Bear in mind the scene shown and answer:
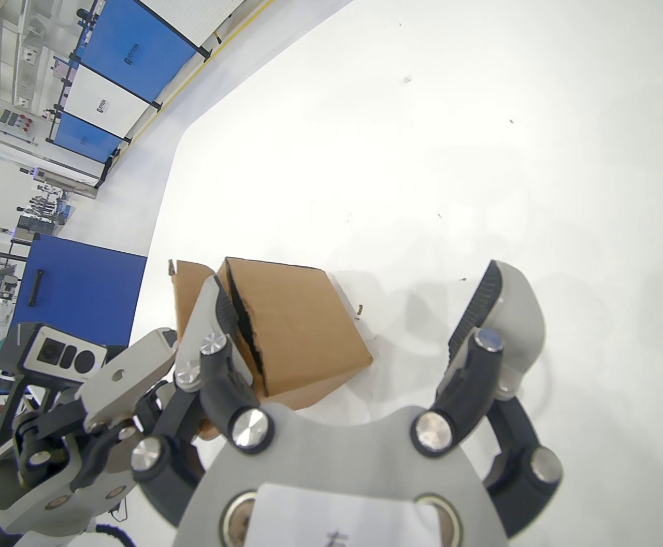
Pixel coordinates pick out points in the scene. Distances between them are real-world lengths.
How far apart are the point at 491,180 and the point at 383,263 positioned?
0.090 metres

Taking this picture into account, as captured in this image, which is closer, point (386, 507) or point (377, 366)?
point (386, 507)

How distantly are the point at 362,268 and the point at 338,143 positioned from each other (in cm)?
13.4

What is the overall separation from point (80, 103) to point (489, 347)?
17.441 feet

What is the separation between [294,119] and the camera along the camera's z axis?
0.304 meters

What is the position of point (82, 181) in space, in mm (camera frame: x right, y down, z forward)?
(-4450, -1388, 3948)

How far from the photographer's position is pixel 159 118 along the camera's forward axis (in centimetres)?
336.0

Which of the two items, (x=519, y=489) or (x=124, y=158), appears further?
(x=124, y=158)

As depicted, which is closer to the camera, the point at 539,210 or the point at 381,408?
the point at 539,210

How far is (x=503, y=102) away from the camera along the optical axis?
0.170 metres

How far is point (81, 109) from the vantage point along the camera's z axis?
126.39 inches

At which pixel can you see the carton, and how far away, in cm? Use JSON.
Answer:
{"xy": [304, 327], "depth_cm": 14.2}

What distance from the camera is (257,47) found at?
2090 mm

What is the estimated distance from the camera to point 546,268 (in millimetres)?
136

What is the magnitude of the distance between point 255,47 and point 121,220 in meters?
2.693

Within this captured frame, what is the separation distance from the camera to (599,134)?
13.5 centimetres

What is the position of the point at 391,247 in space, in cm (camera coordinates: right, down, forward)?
(4.0, -1.1, 19.1)

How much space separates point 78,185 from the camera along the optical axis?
13.048 ft
